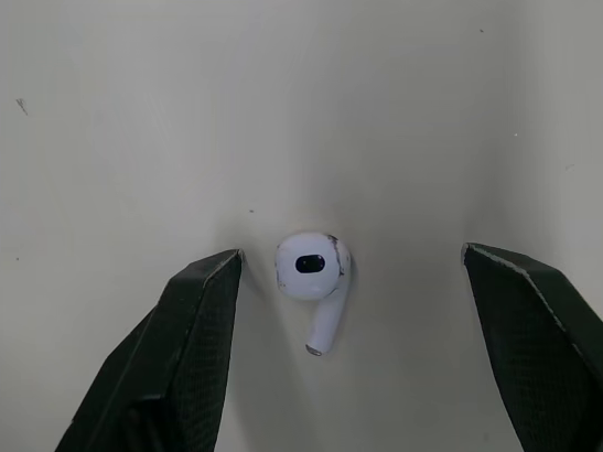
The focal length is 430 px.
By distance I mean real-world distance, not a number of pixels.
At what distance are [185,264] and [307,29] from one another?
59mm

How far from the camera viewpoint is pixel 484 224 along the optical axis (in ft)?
0.321

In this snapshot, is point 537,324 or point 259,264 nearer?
point 537,324

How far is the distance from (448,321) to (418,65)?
0.060 metres

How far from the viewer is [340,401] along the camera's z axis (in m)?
0.109

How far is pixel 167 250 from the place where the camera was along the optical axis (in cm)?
10.2

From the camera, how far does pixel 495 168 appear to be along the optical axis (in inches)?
3.72

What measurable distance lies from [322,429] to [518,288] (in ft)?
0.206

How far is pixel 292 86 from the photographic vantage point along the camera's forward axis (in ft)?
0.303

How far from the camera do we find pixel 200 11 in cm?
8.9

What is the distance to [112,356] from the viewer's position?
0.067 metres

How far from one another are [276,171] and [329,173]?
0.039ft

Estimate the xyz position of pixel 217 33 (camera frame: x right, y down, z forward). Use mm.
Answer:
(-17, -40, 90)

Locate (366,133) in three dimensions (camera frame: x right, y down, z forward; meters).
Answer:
(0.014, -0.020, 0.094)

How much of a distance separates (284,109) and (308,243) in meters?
0.030

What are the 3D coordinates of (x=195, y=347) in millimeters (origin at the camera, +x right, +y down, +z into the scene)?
(-17, 19, 70)

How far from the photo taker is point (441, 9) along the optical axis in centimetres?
8.8

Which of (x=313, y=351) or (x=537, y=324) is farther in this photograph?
(x=313, y=351)

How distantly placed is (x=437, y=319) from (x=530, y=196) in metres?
0.036

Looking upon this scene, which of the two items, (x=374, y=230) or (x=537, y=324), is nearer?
(x=537, y=324)

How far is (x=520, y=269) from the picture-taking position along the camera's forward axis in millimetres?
78
